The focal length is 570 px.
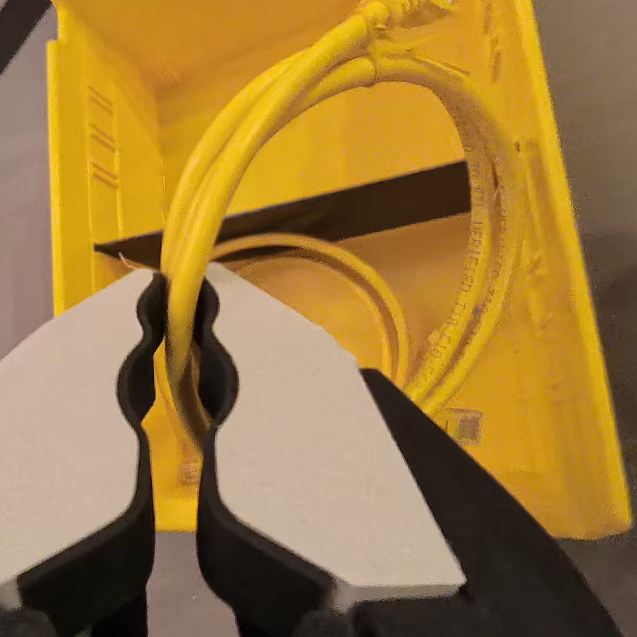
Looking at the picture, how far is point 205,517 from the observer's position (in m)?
0.072

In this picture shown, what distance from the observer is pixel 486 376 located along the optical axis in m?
0.300

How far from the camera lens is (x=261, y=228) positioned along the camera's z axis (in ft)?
0.981

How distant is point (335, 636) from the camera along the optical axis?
6.0cm

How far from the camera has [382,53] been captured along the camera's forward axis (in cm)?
13.6

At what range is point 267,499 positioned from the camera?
0.073 metres

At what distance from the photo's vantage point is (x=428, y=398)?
18.5cm

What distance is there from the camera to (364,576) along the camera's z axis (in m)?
0.067

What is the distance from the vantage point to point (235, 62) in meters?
0.365
